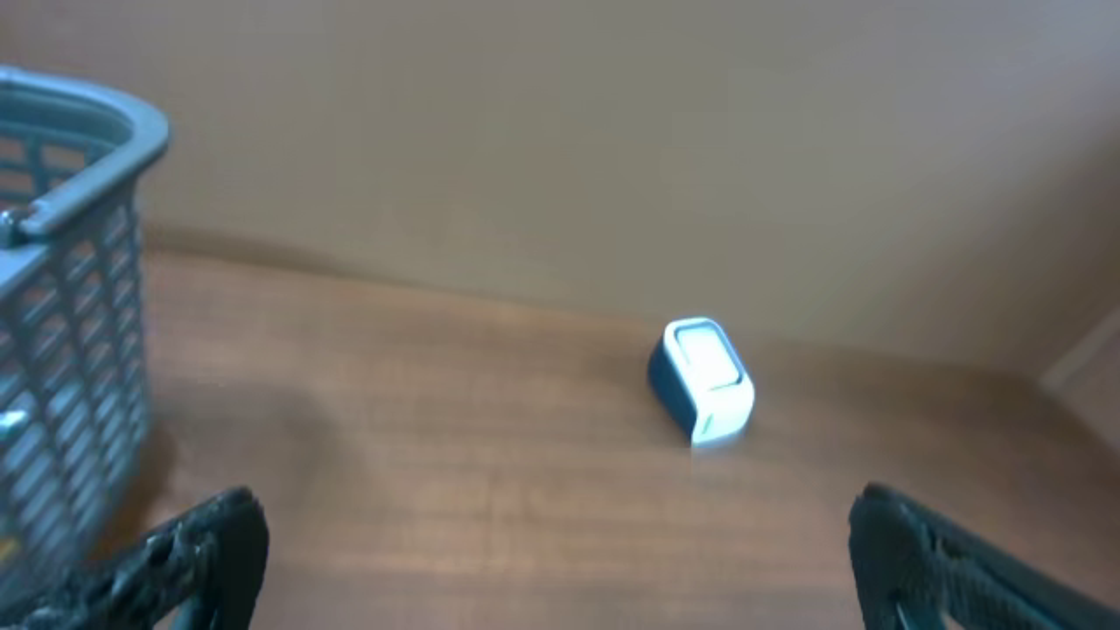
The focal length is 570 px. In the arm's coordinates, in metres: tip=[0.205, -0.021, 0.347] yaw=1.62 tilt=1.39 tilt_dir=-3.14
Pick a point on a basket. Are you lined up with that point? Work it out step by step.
Basket: at (72, 350)
Going straight down, the gripper lands: below the image
Gap right in the image: about -0.230 m
Gap up in the image: about 0.174 m
Image right, in the arm's axes = (cos(yaw), sin(yaw)) = (cos(1.62), sin(1.62)) = (-0.049, 0.999)
Image up, in the arm's axes = (-sin(yaw), cos(yaw)) = (-0.999, -0.049)
Move = gap right * image right + gap up * image up = -0.230 * (-0.049, 0.999) + 0.174 * (-0.999, -0.049) = (-0.163, -0.238) m
New position = tip + move = (0.205, -0.021) + (-0.163, -0.238) = (0.042, -0.259) m
Length of the move = sqrt((-0.163)^2 + (-0.238)^2) = 0.288 m
Lined up (within 0.02 m)? 0.288 >= 0.02, so no
